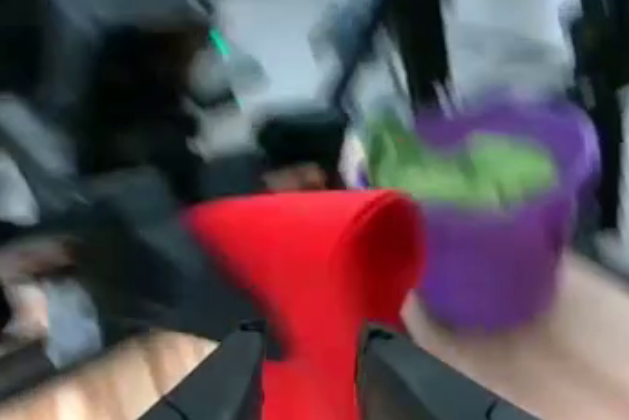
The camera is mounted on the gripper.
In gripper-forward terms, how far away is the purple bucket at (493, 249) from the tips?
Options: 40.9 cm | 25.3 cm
25.3 cm
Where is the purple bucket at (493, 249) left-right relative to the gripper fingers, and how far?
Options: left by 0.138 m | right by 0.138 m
right by 0.138 m
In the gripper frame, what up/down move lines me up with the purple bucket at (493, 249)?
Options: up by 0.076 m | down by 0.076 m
down by 0.076 m
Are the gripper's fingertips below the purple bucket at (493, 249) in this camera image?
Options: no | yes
yes
